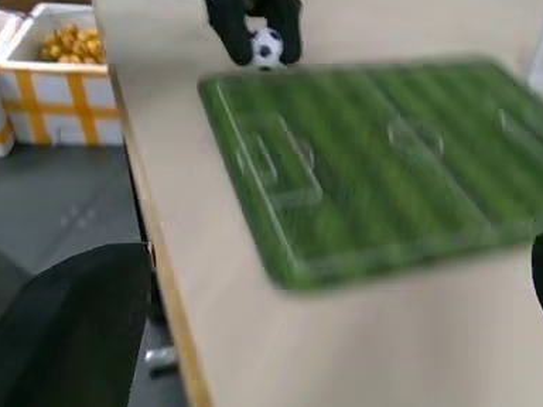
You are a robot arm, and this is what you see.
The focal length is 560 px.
distant one of the point at 392,260, the point at 238,356 = the point at 392,260
nearer of the point at 495,219 and the point at 338,74 = the point at 495,219
the point at 211,368 camera depth = 213 millimeters
the point at 125,273 range from camera = 88 millimeters
lens-to-point at 190,231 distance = 273 millimeters
